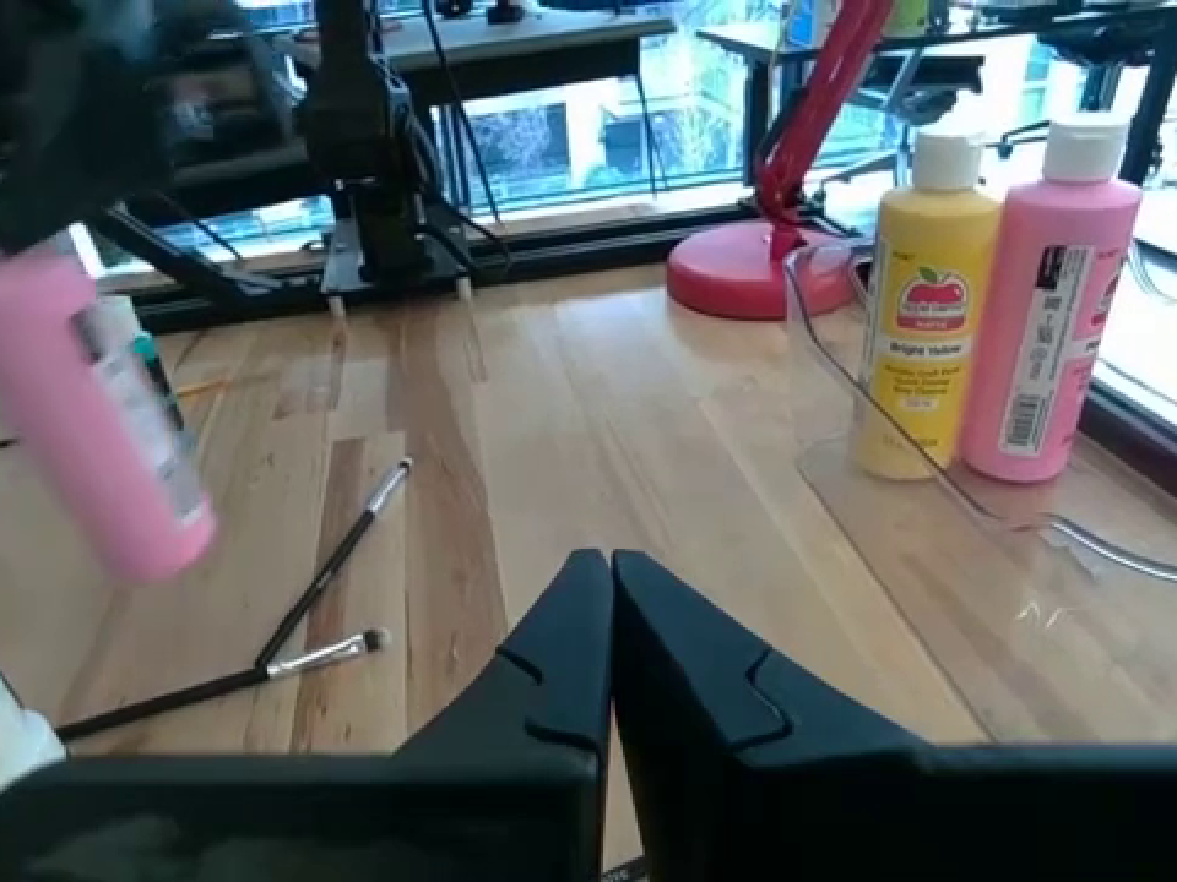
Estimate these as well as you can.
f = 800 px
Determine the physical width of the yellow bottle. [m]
0.047 m
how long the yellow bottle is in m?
0.162 m
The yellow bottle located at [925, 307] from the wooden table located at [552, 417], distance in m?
0.217 m
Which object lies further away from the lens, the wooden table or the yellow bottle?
the wooden table
